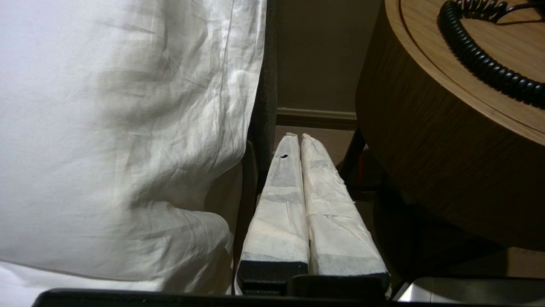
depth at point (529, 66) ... 25cm
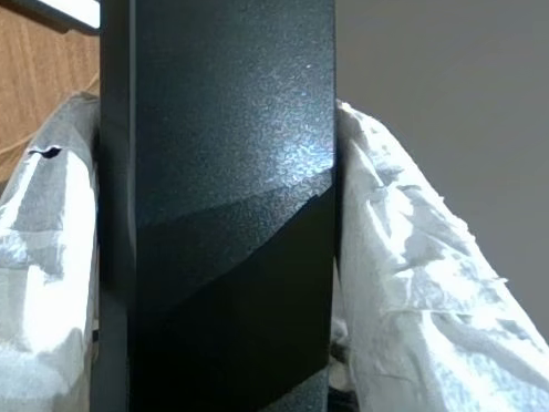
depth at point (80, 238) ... 8cm
